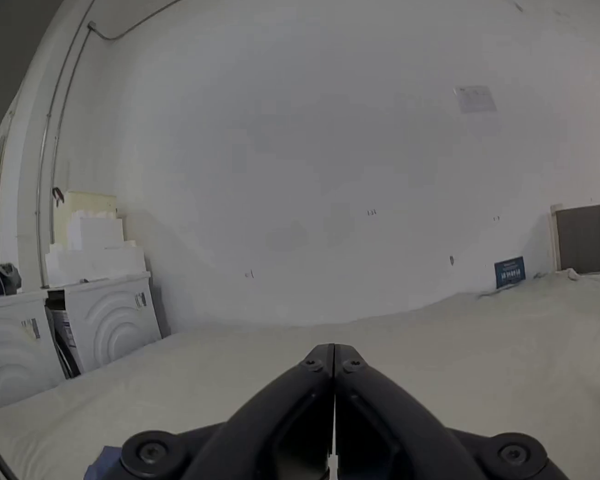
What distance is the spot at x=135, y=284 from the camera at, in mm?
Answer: 1209 mm
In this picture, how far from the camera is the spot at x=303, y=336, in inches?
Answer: 38.3 in
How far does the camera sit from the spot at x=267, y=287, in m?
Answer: 1.270 m
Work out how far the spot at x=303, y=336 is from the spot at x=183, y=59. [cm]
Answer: 188.4 cm
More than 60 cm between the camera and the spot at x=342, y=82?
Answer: yes
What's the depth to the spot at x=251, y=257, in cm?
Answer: 128.8 cm
